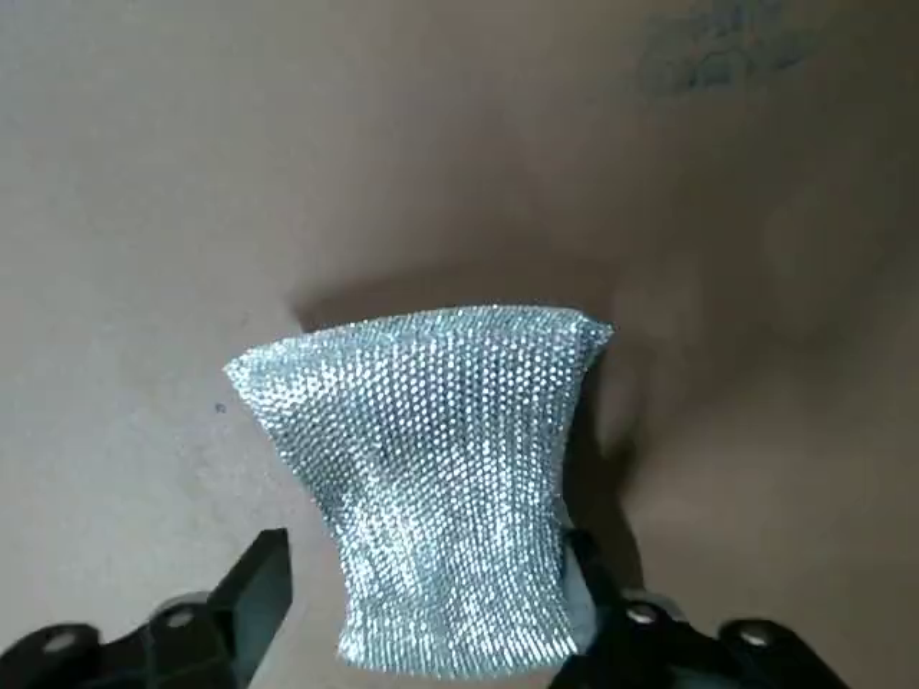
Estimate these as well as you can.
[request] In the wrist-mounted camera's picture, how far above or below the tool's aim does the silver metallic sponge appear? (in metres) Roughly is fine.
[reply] 0.04 meters up
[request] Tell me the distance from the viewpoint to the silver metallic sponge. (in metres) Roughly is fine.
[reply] 0.13 meters
